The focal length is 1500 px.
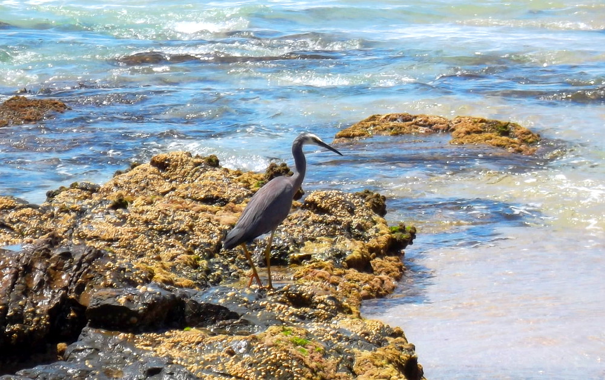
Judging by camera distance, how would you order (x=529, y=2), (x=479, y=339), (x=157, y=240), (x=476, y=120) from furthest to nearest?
1. (x=529, y=2)
2. (x=476, y=120)
3. (x=157, y=240)
4. (x=479, y=339)

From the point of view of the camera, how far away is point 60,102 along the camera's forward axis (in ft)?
82.9

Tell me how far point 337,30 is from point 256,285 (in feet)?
120

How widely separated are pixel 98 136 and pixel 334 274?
11916mm

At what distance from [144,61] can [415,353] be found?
29445 millimetres

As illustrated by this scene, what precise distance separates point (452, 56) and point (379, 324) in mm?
28291

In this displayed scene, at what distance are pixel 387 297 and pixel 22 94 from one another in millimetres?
19408

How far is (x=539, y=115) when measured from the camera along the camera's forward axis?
2273cm

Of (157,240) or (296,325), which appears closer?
(296,325)

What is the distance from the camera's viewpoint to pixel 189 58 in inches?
1464

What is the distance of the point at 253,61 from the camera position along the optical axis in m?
35.8

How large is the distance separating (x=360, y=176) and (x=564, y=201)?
2817mm

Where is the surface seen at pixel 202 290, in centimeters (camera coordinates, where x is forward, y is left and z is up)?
(766, 51, -51)

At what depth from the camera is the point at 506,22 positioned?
47469 millimetres

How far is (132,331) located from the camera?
6.57 metres

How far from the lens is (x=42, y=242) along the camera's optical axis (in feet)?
24.6

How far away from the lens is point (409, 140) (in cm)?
2006

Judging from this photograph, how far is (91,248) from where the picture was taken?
24.6ft

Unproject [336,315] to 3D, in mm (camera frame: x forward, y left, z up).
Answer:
(7422, -169, -619)

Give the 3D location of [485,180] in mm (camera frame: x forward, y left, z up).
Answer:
(16203, -1976, 105)

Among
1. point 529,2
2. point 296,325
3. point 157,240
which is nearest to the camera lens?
point 296,325

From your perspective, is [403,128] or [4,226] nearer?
[4,226]

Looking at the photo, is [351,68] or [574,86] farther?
[351,68]
